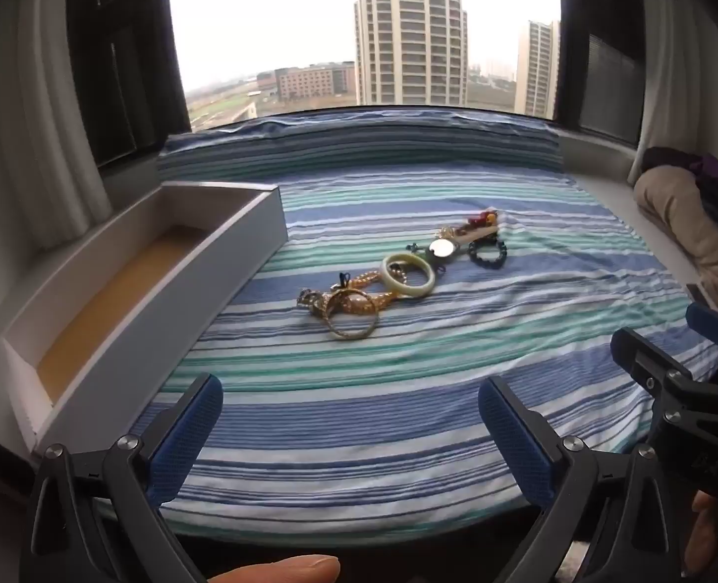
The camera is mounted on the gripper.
depth excess of point (543,228) over the striped bed cover seen at (401,398): 21.7 cm.
pixel of the long white box: (119,309)
